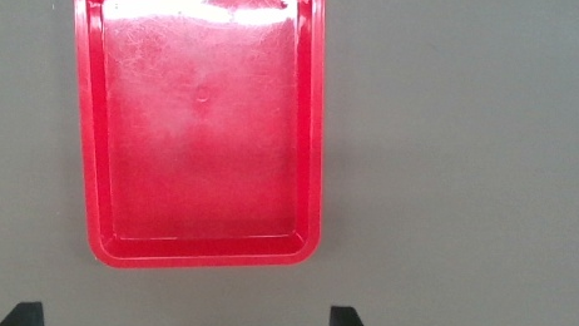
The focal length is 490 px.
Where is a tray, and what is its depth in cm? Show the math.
Position in the image: (199, 57)
Endpoints: (81, 117), (321, 113)
Apparent span = sqrt((321 - 81)^2 + (117 - 113)^2) = 240 px
Actual span: about 26.1 cm
Depth = focal length * actual span / apparent span = 490 * 26.1 / 240 = 53.3 cm
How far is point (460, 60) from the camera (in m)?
0.555
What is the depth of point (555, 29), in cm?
55.1
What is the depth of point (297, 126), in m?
0.560
